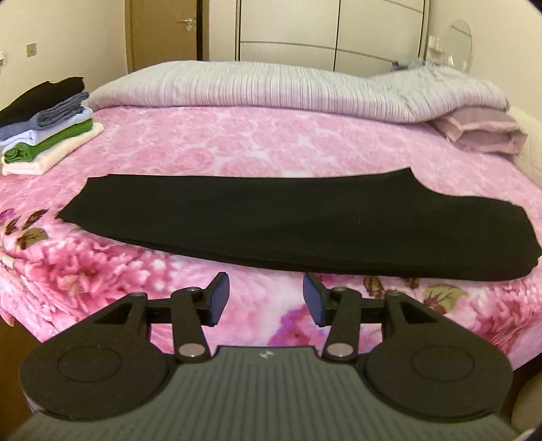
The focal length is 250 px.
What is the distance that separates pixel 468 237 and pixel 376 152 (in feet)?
1.245

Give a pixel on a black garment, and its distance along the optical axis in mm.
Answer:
[271, 221], 352 mm

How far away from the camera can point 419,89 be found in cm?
81.9

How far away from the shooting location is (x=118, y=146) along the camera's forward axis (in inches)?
23.31

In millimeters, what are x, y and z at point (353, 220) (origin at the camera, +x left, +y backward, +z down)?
(-129, -359, 2)

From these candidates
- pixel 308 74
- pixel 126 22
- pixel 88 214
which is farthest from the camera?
pixel 126 22

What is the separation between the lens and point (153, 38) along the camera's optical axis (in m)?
1.686

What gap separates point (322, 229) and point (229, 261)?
0.133 m

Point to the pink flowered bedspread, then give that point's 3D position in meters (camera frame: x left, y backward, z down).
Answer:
[237, 146], at (0.068, -0.594, -0.174)

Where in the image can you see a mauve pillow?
[481, 132]

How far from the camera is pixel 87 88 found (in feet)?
5.181

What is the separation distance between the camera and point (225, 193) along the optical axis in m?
0.397

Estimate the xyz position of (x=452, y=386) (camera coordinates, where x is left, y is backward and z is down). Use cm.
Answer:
(-4.5, -3.8, 4.0)

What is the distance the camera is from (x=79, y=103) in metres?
0.541

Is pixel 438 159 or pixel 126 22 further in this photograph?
pixel 126 22

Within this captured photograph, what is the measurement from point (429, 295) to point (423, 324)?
0.263 m

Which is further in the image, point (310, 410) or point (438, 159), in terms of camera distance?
point (438, 159)

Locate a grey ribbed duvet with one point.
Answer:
(288, 88)

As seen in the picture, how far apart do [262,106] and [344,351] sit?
91.2 cm

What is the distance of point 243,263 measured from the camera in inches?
11.78

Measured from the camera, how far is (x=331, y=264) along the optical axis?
294 millimetres
